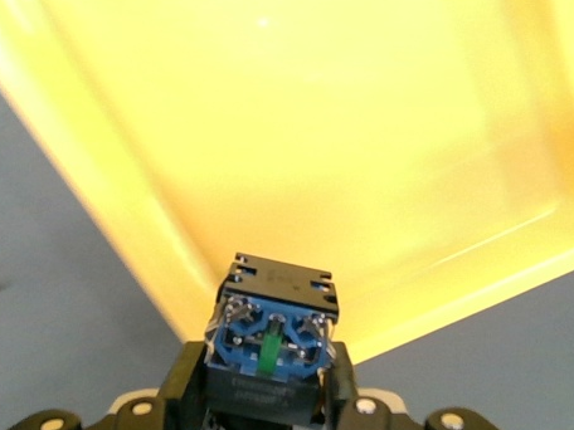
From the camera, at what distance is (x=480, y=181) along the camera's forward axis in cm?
28.8

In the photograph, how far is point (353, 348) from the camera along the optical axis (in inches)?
11.77

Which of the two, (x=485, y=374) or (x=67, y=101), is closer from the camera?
(x=67, y=101)

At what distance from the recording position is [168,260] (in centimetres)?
27.7

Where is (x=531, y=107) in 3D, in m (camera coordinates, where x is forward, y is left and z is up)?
(0.272, -0.138, 0.061)

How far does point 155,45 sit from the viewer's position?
252 millimetres

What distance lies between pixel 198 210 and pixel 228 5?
115mm

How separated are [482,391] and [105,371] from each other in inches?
10.58

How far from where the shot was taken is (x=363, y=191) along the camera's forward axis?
0.944 feet

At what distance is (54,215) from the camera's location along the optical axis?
0.954ft

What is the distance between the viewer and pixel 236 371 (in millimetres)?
138

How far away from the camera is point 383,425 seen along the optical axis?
0.365 feet

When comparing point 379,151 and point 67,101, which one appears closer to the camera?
point 67,101

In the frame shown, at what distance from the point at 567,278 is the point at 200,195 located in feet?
0.800

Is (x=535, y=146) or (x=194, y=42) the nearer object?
(x=194, y=42)

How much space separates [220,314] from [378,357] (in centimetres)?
22.3

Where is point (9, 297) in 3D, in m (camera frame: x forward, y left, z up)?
(0.311, 0.178, -0.053)

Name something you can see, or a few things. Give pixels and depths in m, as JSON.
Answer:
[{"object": "button", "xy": [273, 341], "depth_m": 0.137}]
